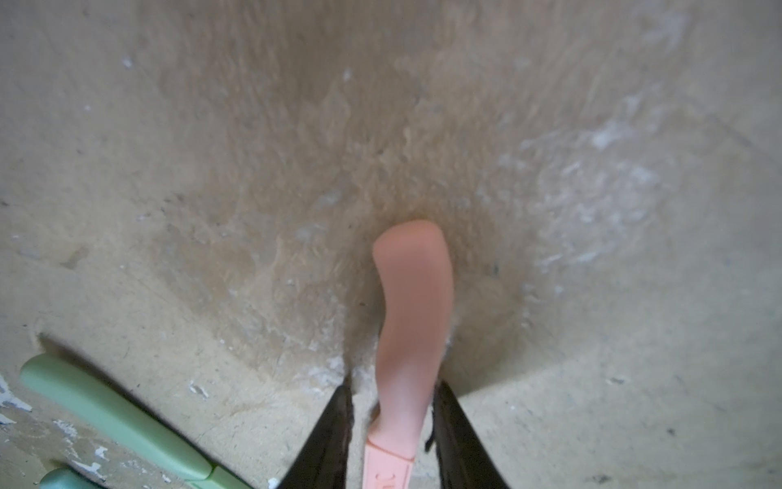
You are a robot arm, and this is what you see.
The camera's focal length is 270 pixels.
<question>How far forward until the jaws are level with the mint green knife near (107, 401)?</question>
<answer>0.014 meters</answer>
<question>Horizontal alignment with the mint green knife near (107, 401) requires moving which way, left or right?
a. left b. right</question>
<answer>a</answer>
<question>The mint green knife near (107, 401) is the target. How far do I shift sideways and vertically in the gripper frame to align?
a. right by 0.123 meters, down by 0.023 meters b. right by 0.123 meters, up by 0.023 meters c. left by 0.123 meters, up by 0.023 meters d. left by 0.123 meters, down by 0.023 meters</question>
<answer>d</answer>
